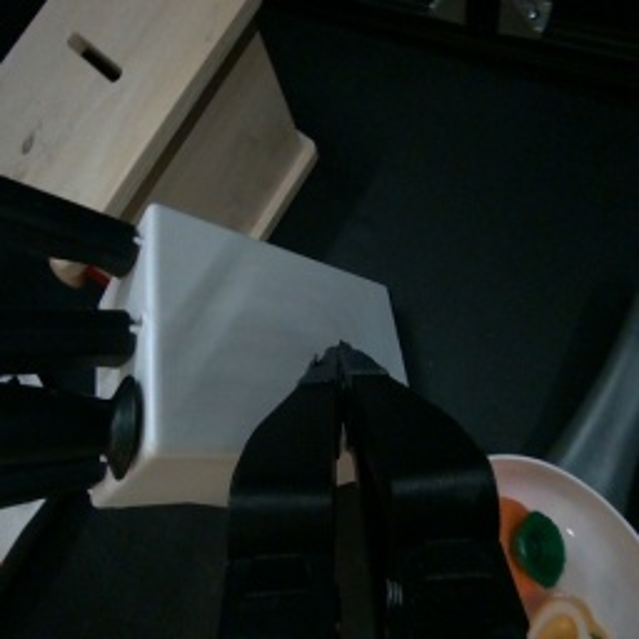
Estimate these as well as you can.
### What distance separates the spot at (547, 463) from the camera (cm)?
Close to 18.2 cm.

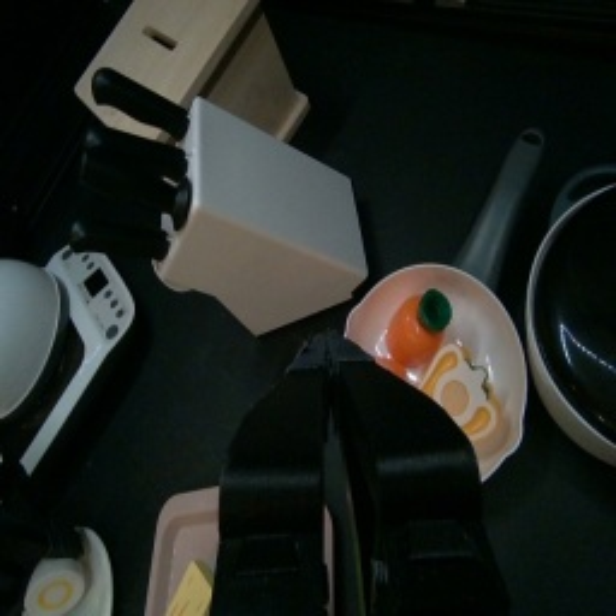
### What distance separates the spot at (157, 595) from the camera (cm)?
Close to 29.1 cm.

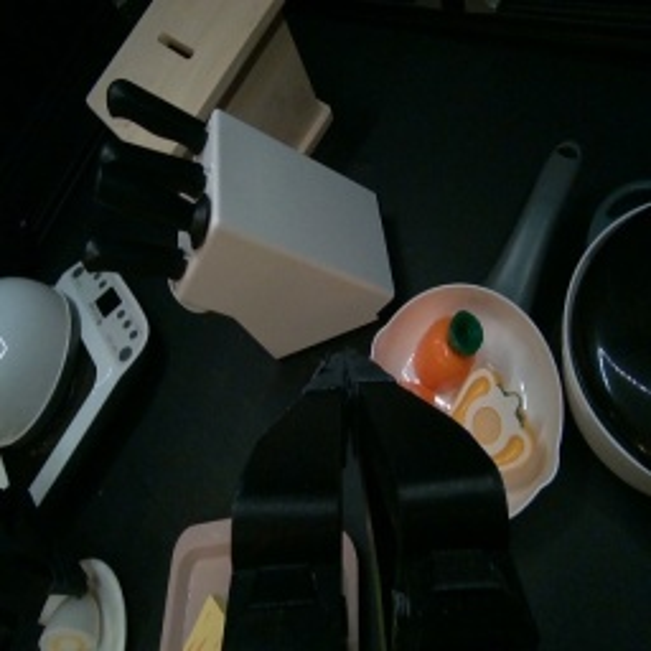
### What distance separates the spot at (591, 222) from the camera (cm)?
Close to 26.7 cm.

